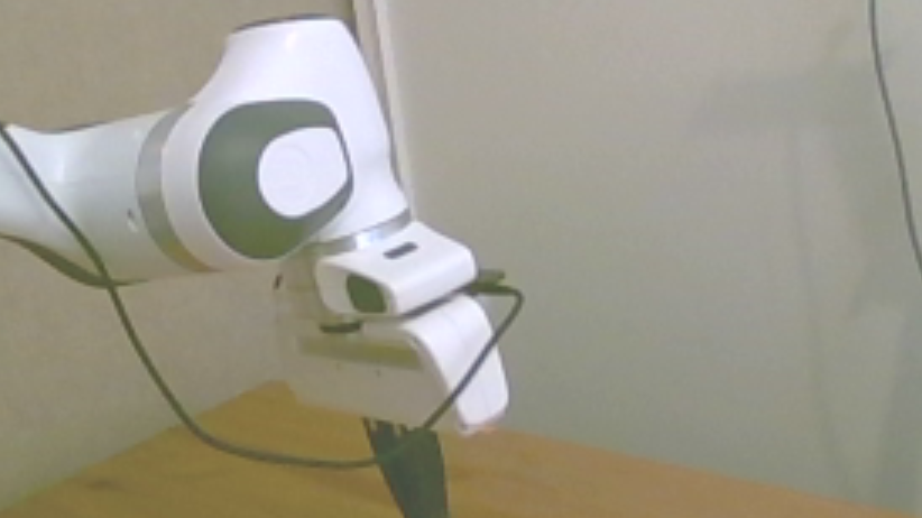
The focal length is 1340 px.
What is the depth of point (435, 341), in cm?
75.4
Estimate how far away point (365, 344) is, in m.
0.823
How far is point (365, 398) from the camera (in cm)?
84.0
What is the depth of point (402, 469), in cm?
85.0
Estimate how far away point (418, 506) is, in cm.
84.9
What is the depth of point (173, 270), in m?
0.745
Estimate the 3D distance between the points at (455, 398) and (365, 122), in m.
0.170
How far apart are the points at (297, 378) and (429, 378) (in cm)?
15.7
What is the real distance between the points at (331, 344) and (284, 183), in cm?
17.5
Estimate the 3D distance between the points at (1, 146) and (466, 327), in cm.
27.3
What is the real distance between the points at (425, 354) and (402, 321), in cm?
2.4
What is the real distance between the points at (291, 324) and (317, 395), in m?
0.050
